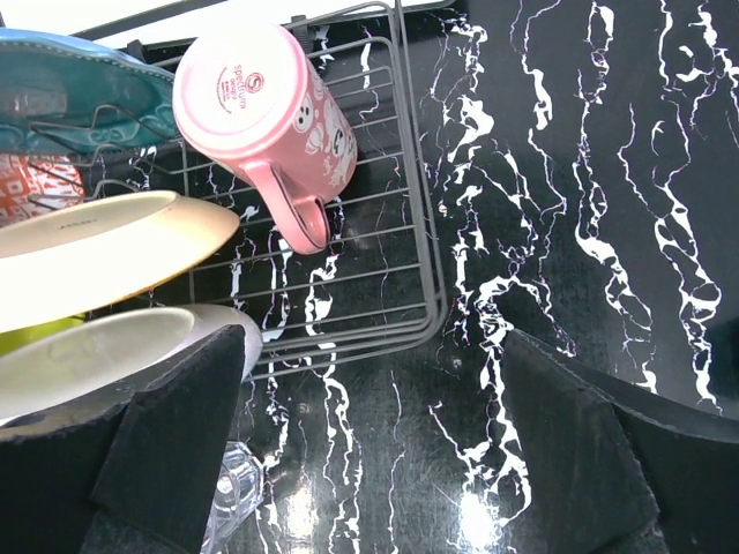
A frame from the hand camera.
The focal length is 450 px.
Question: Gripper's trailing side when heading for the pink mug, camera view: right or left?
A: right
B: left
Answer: A: right

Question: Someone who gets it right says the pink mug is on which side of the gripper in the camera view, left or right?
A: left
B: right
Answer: A: left

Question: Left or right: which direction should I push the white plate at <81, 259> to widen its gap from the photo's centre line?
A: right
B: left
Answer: B: left

